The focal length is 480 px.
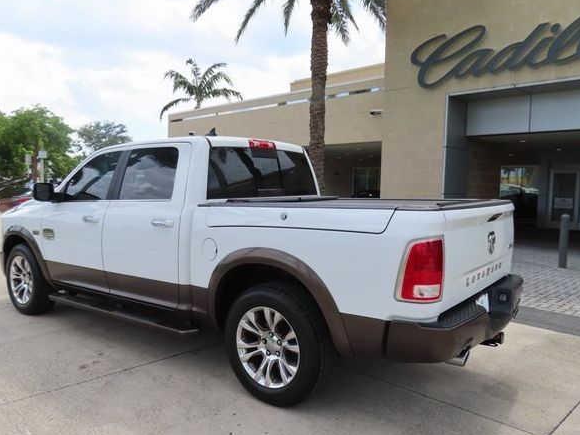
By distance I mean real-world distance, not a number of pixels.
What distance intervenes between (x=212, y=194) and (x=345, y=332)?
1.67 meters

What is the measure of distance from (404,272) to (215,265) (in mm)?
1498

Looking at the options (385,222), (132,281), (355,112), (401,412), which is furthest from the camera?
(355,112)

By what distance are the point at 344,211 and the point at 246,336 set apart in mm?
1254

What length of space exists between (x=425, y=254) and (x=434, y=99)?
1043 centimetres

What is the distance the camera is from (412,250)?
108 inches

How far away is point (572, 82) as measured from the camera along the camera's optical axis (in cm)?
1027

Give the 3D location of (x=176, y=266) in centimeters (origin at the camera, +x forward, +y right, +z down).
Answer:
(386, -91, 39)

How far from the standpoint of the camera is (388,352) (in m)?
2.91

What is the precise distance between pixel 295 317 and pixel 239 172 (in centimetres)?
160

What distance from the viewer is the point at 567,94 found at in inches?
427

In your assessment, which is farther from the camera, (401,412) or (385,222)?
(401,412)

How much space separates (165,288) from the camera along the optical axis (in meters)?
3.97

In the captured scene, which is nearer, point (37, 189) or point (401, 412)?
point (401, 412)

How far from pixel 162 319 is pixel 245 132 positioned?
54.2 feet

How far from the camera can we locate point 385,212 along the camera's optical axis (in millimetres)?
2854

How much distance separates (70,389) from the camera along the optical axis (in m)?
3.56

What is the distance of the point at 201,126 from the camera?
2187 cm

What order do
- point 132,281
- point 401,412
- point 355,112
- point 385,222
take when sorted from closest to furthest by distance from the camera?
1. point 385,222
2. point 401,412
3. point 132,281
4. point 355,112

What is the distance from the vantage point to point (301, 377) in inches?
126

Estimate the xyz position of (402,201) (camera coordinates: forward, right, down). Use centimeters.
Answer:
(419, 98, -14)

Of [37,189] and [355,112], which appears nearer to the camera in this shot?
[37,189]

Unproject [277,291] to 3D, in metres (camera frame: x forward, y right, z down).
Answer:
(3.32, -0.09, 0.51)
